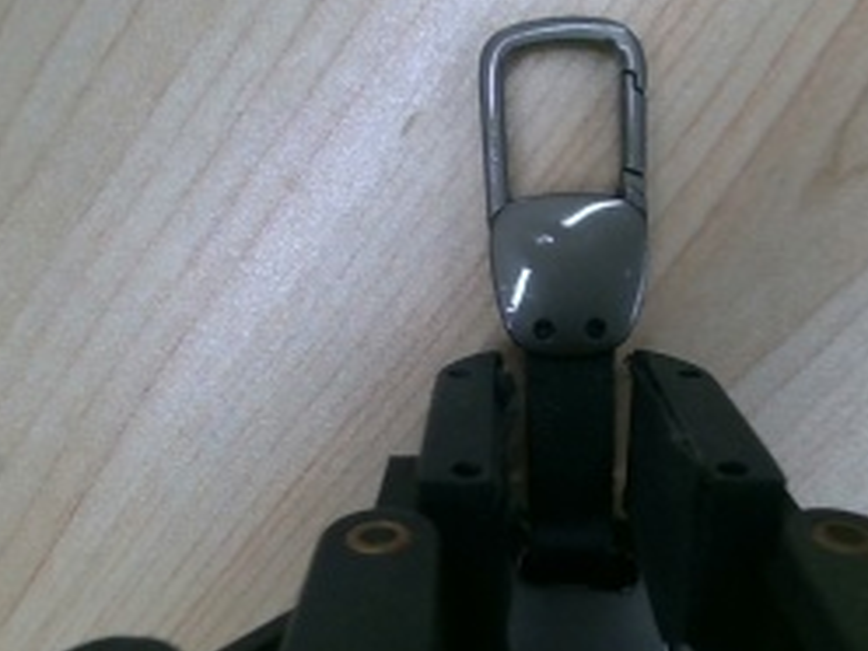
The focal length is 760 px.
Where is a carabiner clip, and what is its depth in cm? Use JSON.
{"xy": [568, 239], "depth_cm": 8.4}
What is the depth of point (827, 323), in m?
0.108
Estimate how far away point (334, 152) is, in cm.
10.5
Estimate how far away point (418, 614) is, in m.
0.060
